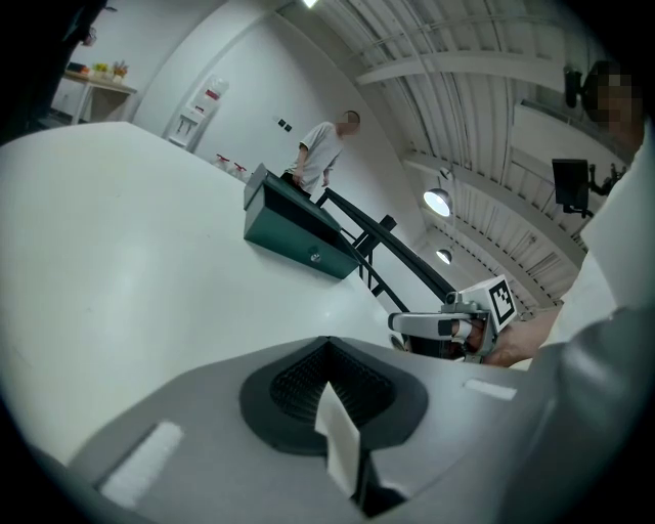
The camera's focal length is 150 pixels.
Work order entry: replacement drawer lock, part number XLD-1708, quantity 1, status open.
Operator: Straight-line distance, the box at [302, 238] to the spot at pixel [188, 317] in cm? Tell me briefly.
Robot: ~18 cm
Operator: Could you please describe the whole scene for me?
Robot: The view looks across a smooth white surface in a bright indoor room with white walls and an exposed ceiling with beams and hanging lamps. A dark green box with a small round knob or lock sits on the surface, with dark bars beside it. A person in a light top stands in the background, and another person is at the right near a device with a black-and-white square marker.
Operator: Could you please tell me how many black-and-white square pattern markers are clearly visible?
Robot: One
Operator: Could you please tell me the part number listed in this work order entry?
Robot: XLD-1708
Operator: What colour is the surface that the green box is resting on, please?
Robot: White
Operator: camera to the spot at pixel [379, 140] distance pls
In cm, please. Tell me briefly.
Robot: 240 cm or so.
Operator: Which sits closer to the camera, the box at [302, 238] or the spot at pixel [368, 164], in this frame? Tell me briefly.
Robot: Closer: the box at [302, 238]
